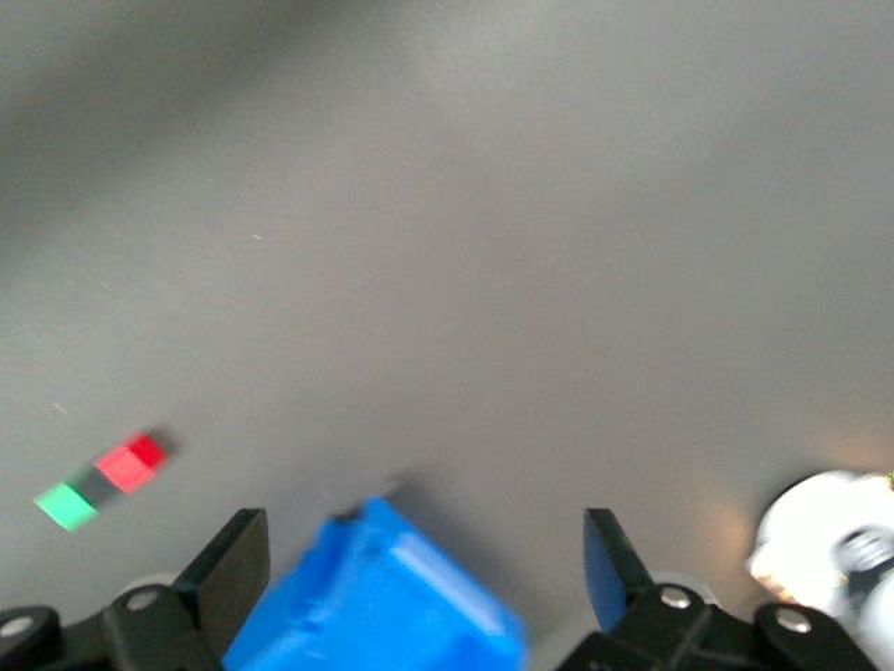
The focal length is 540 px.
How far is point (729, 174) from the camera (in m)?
0.56
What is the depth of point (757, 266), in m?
0.60
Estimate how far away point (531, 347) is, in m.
0.58
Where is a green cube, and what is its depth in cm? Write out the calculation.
Pixel: (60, 502)
Edges: (49, 490), (82, 524)
Apparent size = √((82 − 49)² + (524 − 490)²) = 47 px
Real size ≈ 4.8 cm
Distance from the camera = focal length × real size ÷ apparent size = 540 × 4.8 ÷ 47 = 55.1 cm
